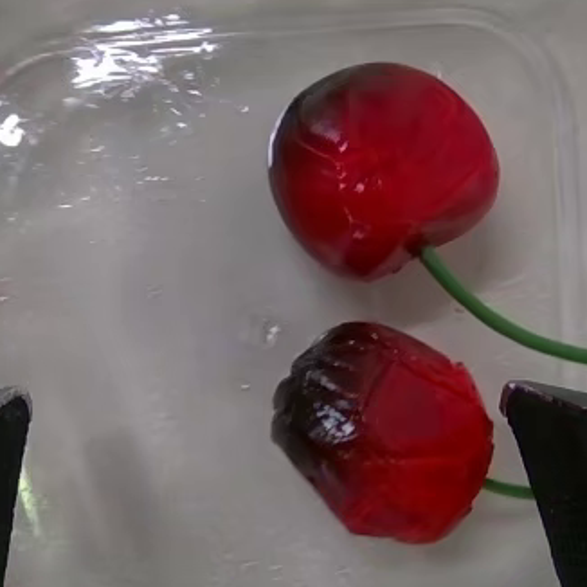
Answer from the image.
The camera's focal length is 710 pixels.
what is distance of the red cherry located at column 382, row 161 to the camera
About 10.0 cm.

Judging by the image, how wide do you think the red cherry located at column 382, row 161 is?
About 3.2 cm.

